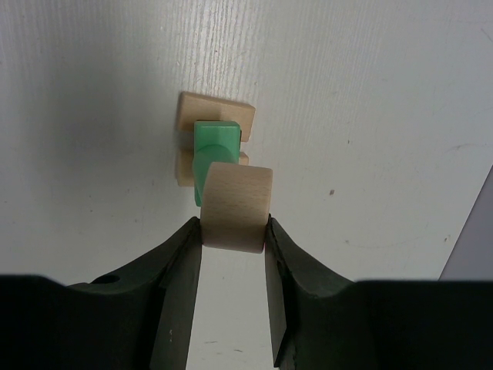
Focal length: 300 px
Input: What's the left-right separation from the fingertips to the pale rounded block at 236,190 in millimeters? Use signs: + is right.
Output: 2
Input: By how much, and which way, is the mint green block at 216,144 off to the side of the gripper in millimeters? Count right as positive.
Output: -14
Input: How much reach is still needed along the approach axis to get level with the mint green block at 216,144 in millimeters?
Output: 71
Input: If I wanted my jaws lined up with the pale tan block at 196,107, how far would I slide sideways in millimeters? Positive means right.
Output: -34
